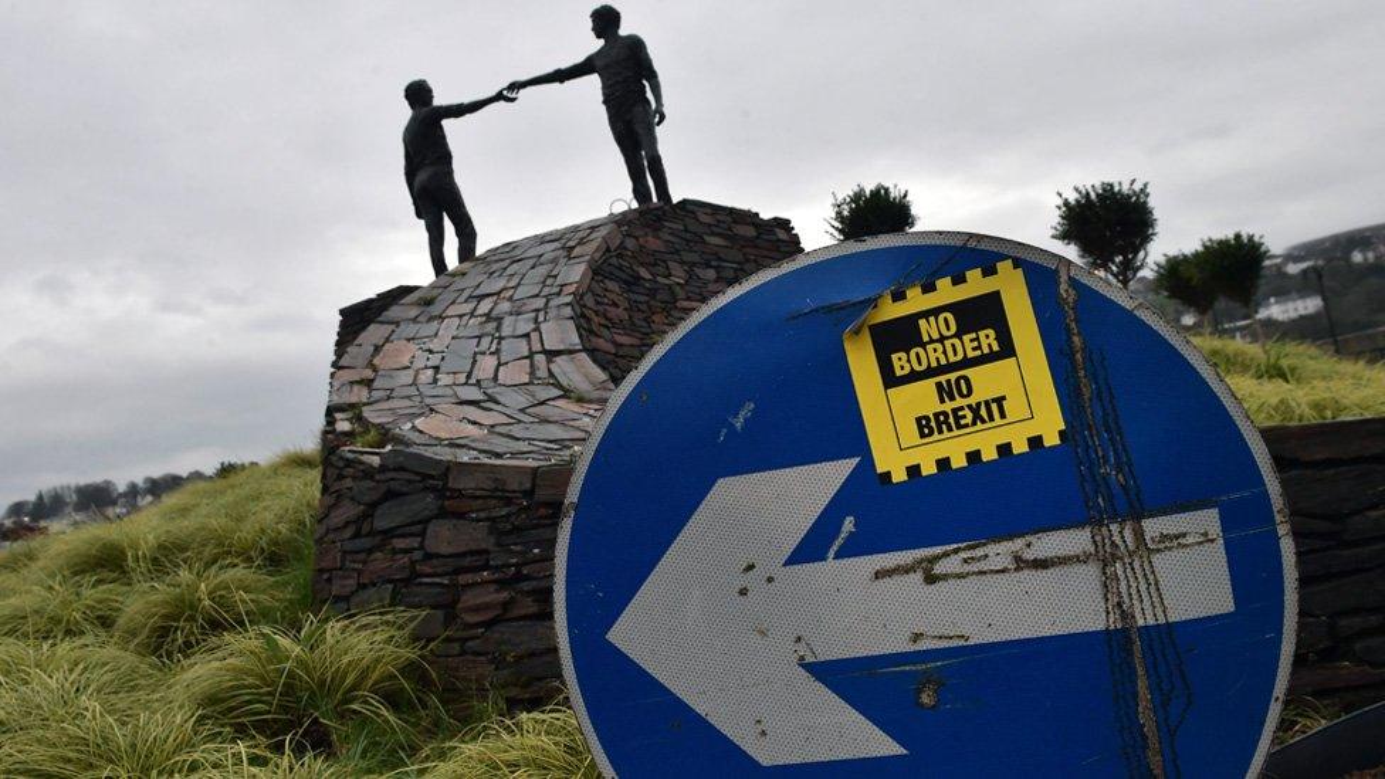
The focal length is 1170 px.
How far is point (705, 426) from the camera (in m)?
0.995
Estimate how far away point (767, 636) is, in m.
0.977
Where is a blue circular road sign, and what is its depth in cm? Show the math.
Pixel: (924, 534)
Edge pixels: (566, 528), (1287, 534)
Apparent size = sqrt((1287 - 566)^2 + (534 - 528)^2) = 721 px
Real size: about 59.0 cm
Distance = focal length * real size / apparent size = 1170 * 59.0 / 721 = 95.7 cm
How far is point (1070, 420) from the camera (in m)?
0.936
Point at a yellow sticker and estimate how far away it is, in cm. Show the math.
Pixel: (954, 373)
Edge pixels: (872, 453), (1030, 302)
Apparent size = sqrt((1030 - 872)^2 + (453 - 302)^2) = 219 px
Real size: about 18.0 cm
Distance = focal length * real size / apparent size = 1170 * 18.0 / 219 = 96.2 cm
